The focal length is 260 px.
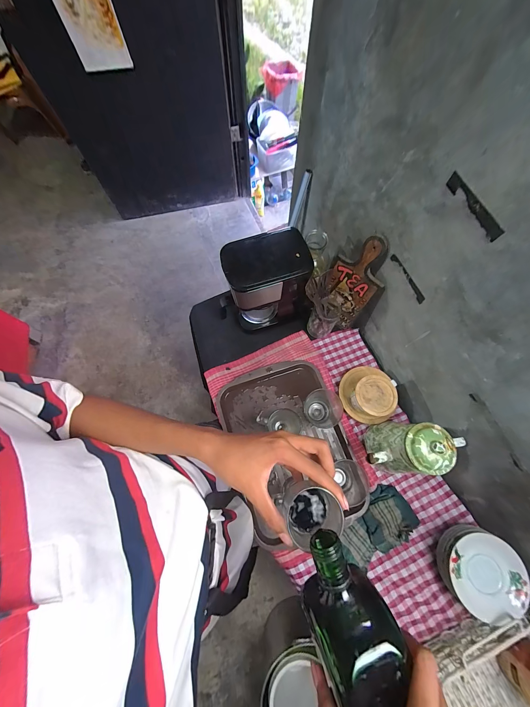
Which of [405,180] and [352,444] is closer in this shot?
[405,180]

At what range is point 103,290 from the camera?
1.649 m

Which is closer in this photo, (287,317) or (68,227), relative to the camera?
(287,317)

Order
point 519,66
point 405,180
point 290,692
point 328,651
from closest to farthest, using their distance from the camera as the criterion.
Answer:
point 328,651, point 519,66, point 405,180, point 290,692

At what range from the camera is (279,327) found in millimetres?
809

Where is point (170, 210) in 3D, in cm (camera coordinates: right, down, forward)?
(-70.5, -106.2, 189.4)

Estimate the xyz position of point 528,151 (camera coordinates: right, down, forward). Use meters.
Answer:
(0.317, -0.243, 0.308)

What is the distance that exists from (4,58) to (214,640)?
3.110 meters

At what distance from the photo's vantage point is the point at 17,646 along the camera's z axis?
133mm

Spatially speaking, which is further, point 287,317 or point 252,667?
point 252,667

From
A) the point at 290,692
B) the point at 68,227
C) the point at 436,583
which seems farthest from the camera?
the point at 68,227

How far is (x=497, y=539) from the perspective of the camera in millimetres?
528

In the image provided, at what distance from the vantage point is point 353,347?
2.579 ft

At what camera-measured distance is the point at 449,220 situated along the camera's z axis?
42.4 centimetres

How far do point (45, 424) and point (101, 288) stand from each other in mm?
1678

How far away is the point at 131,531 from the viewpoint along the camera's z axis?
235 millimetres

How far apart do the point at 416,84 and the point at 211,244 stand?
155.1 cm

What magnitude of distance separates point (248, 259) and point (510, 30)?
0.457m

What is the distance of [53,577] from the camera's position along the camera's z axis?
15.7cm

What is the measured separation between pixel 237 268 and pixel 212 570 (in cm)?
54.1

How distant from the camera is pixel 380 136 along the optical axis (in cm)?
50.0

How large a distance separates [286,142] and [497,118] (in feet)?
7.417

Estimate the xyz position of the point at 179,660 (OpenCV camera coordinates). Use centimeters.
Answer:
(-7.6, 27.5, 22.9)
